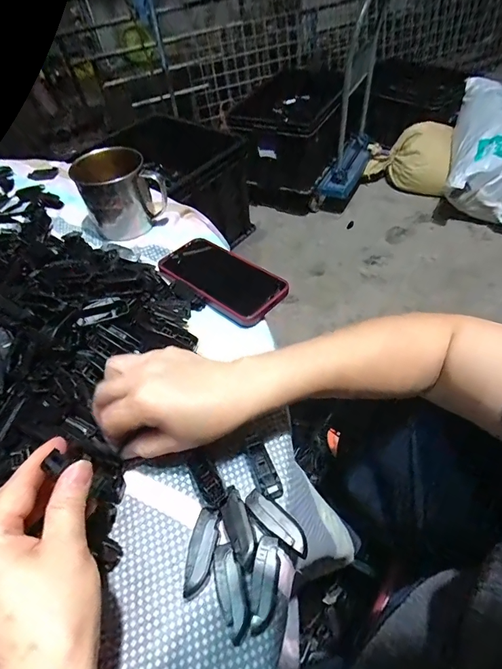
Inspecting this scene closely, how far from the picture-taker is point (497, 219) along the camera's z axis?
66.35 inches

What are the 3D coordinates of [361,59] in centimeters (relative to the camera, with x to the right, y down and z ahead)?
(55.9, -139.4, 192.0)

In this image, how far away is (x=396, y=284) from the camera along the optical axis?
1591mm

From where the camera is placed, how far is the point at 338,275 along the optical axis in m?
1.628

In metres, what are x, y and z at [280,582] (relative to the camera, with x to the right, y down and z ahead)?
(0.021, 0.173, 0.264)

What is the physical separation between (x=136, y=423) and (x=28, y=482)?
0.070 meters

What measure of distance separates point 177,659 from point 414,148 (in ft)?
7.191

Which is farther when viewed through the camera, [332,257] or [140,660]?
[332,257]

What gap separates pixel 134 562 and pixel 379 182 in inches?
84.43

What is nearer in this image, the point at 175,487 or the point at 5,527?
the point at 5,527

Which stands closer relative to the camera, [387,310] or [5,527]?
[5,527]

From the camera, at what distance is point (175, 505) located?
0.298 metres

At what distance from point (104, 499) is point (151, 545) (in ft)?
0.165

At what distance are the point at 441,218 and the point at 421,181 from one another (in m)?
0.299

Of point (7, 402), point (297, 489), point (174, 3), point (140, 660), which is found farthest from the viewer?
point (174, 3)

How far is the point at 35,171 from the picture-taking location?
2.235ft

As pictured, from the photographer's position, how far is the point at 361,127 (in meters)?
2.205

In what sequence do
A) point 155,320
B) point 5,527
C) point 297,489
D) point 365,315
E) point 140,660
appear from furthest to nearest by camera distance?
point 365,315
point 155,320
point 297,489
point 140,660
point 5,527

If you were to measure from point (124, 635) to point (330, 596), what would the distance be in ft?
1.947

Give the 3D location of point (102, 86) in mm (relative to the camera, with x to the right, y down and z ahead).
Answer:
(-881, -1474, 2253)

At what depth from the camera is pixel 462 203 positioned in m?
1.679

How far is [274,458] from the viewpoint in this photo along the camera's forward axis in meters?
0.315

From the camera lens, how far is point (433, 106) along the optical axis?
212.9 cm
